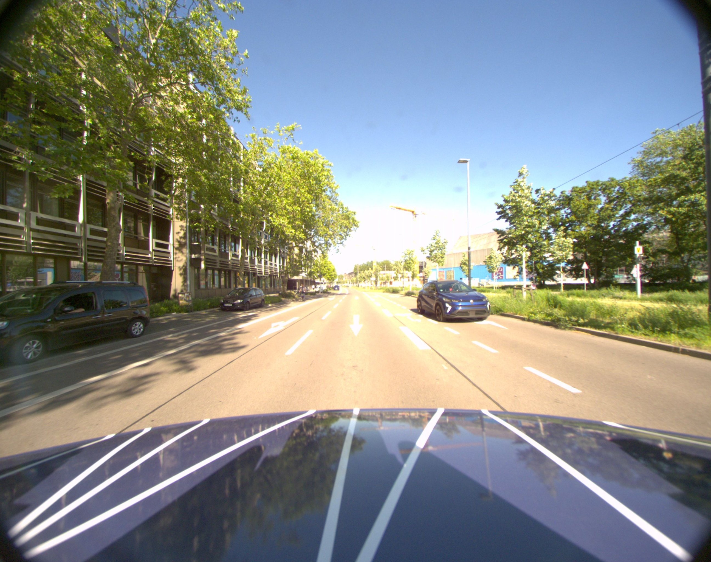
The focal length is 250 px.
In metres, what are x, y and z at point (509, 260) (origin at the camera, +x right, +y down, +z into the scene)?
(28.77, -4.50, 47.05)

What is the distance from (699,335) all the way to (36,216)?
2489 centimetres

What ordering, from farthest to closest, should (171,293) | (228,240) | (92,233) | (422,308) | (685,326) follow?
(228,240) > (171,293) > (92,233) > (422,308) > (685,326)

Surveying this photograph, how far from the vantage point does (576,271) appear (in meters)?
39.0

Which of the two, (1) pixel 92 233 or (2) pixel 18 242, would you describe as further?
(1) pixel 92 233

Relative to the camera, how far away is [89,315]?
701 cm

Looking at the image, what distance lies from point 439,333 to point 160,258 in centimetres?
2322

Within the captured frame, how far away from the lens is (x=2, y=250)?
37.7ft

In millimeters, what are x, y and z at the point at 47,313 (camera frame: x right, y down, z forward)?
(-7334, 701, 5919)

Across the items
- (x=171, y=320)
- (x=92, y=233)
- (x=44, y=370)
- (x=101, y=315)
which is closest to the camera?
(x=44, y=370)

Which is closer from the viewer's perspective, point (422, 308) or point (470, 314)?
point (470, 314)

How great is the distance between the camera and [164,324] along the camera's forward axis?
1171 centimetres

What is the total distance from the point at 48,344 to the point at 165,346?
2273mm

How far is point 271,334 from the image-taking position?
8.84m

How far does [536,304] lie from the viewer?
10262 millimetres

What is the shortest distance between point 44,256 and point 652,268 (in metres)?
59.3

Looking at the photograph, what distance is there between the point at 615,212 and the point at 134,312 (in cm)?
4965

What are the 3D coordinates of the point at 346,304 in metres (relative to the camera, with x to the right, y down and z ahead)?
(-0.86, 1.69, 20.10)

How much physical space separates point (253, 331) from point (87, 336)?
4.39 m

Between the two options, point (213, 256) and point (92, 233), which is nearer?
point (92, 233)

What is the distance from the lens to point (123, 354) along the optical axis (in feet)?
22.1

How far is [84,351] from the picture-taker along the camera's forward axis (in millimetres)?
7093

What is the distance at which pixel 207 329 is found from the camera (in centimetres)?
1053
